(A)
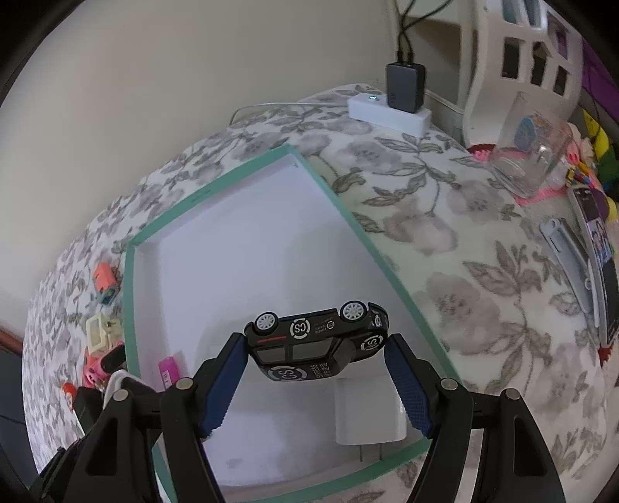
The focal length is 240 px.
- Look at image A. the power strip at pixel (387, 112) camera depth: 25.1 centimeters
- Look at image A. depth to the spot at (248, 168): 23.9 centimeters
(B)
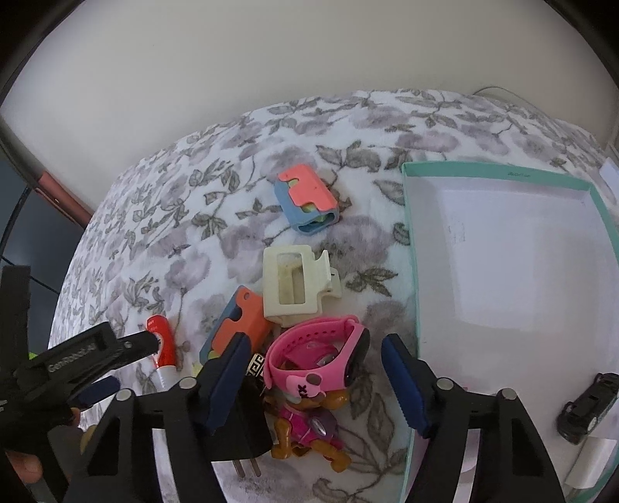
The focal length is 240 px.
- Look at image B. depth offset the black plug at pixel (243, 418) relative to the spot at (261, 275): -8.6 centimeters
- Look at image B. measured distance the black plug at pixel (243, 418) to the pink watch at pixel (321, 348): 5.9 centimeters
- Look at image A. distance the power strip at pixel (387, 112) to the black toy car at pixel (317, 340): 29.8 centimeters
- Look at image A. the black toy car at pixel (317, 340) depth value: 10.2 centimeters
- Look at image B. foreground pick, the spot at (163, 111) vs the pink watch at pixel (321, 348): The pink watch at pixel (321, 348)
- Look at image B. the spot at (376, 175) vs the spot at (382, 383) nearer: The spot at (382, 383)
